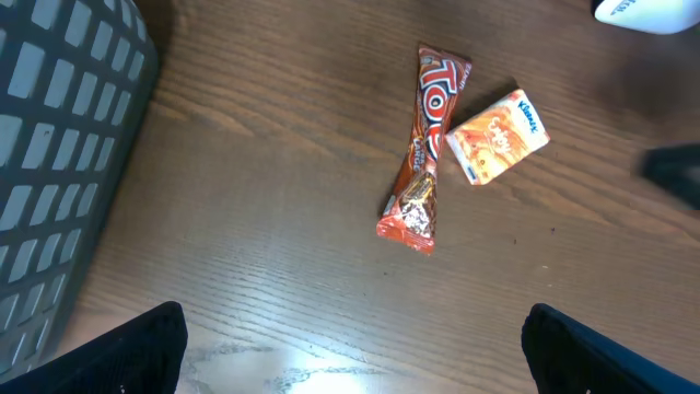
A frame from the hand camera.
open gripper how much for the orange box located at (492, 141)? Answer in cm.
5 cm
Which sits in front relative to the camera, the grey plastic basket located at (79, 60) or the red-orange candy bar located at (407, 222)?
Looks like the grey plastic basket.
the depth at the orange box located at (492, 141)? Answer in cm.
It's roughly 30 cm from the lens.
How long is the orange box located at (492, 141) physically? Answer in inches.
Estimated 3 in.
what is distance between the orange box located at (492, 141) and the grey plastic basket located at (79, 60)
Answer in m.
Roughly 0.29 m in a straight line.
